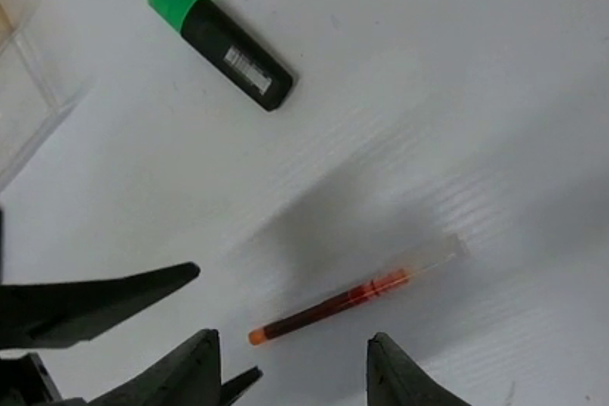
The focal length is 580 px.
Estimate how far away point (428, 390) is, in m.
0.101
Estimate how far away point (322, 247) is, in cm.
33.0
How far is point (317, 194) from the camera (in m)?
0.326
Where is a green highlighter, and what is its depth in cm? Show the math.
Location: (177, 0)
Opposite edges: (203, 57), (235, 22)
Apparent size = √((235 - 203)² + (57 - 22)²) = 47 px
Physical size ≈ 2.6 cm
Depth = focal length · physical size / apparent size = 580 · 2.6 / 47 = 32.1 cm
